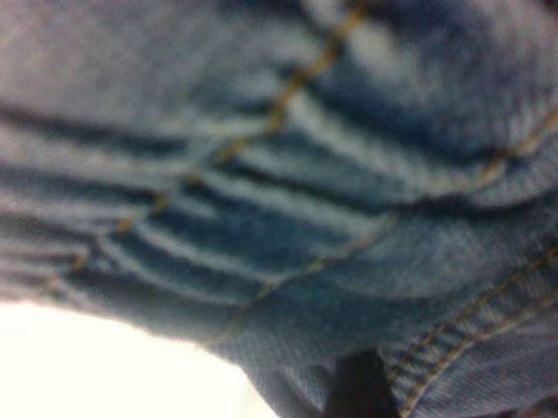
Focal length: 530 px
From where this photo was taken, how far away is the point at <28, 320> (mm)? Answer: About 173 mm.
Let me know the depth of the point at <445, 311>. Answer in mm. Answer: Close to 149 mm.
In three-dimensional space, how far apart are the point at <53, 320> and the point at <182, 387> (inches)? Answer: About 1.9 in.
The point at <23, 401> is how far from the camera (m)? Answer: Looks like 0.187 m.
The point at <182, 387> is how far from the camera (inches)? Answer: About 7.1 in from the camera.
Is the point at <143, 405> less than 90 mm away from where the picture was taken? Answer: No.
